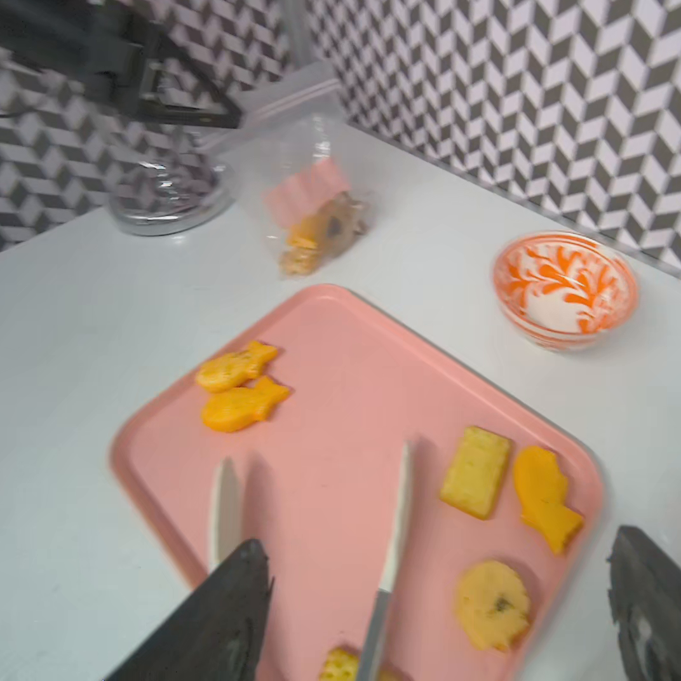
<question>After a pan to centre the square that goes twice as far as needed, on which side of centre does the square end up, right or left?</question>
<answer>left</answer>
<question>If you faced the camera, which of your ears, left or right, would be nearer to the fish?</question>
<answer>left</answer>
<question>Is a small rightward camera yaw a good way to centre the square?</question>
<answer>yes</answer>
